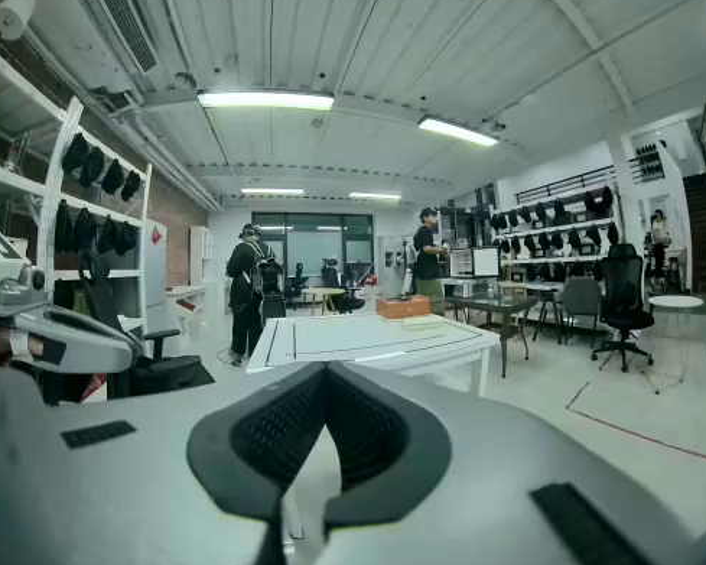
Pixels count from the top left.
which farther the point at (526, 334) or the point at (263, 61): the point at (526, 334)
the point at (168, 197) depth: 262 centimeters
the point at (533, 221) range from camera: 274 centimeters
real distance the point at (533, 221) to the point at (263, 61): 398 centimeters
farther from viewpoint the point at (208, 109) vs the point at (397, 64): the point at (208, 109)
